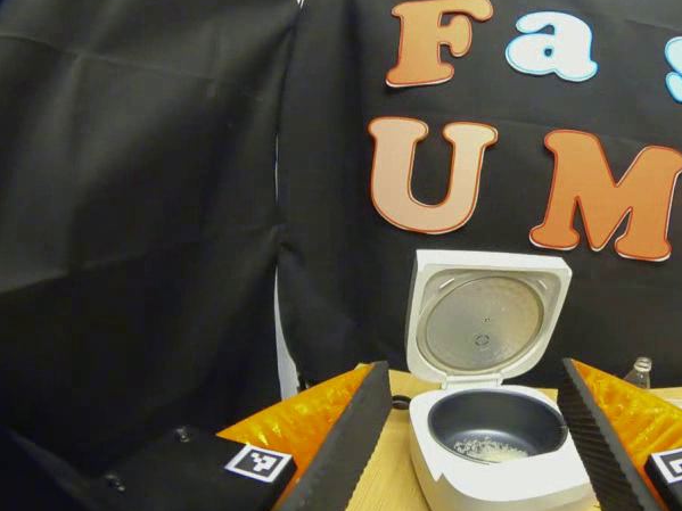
Any idea how far the dark pot near (490, 443) is from the white rice cooker near (495, 488)?
0.258 m.
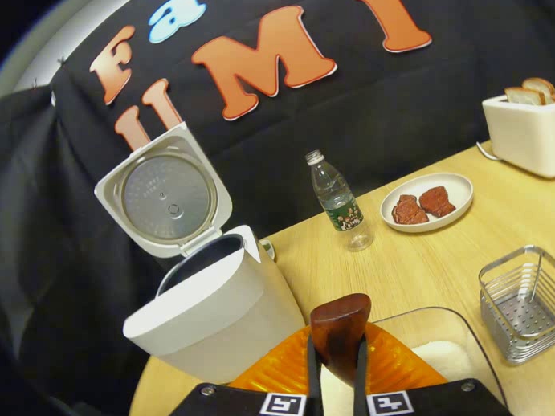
Any idea how far the wooden spoon near (340, 325) is from the chopstick holder near (529, 302)?
0.257 m.
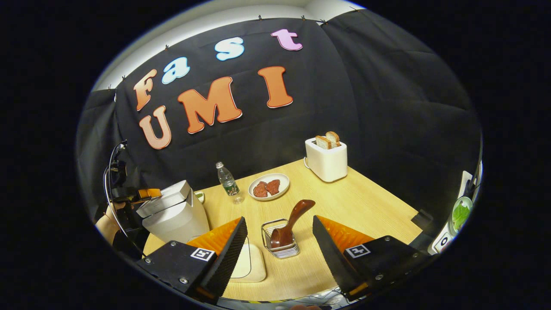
Any idea how far the white rice cooker near (174, 213) is from the wooden spoon near (292, 221)?
0.336 m.
